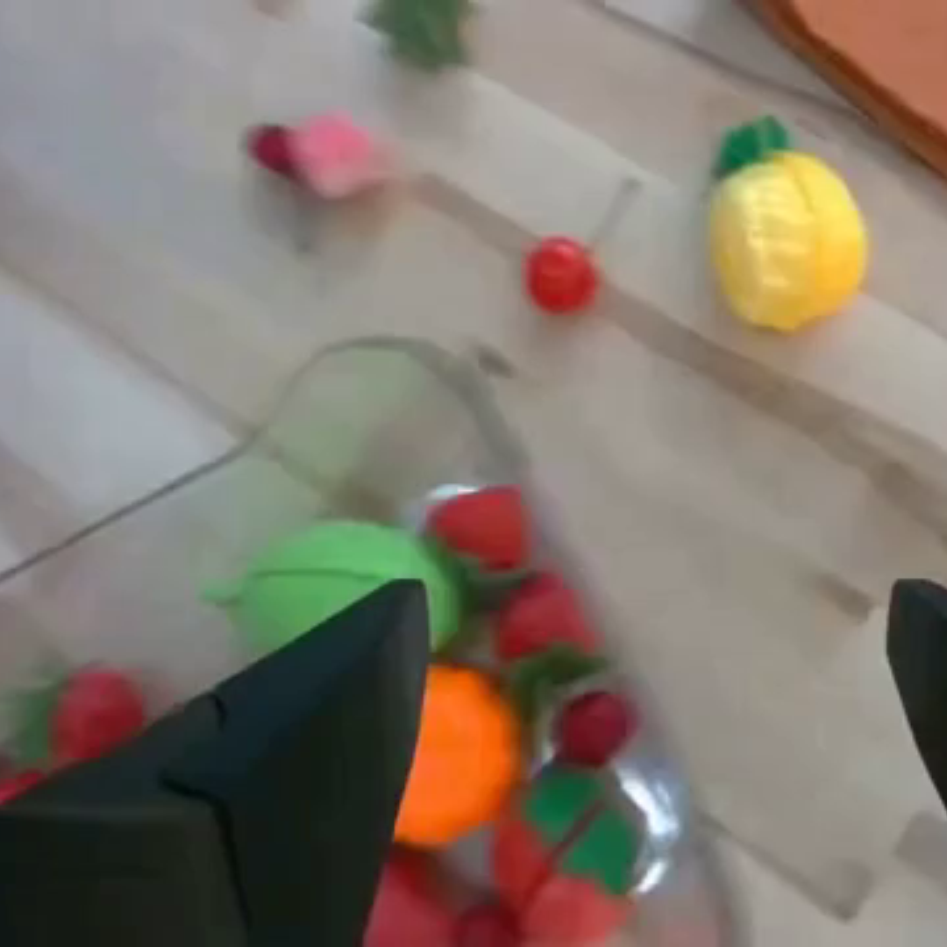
Which side of the red strawberry @ (480, 522), right or left in the camera view, faces away from the yellow toy pineapple?
Answer:
Left
Which way, right or left in the image, would the red strawberry @ (480, 522) be shoved if the yellow toy pineapple were pushed straight into it?
Answer:
Left
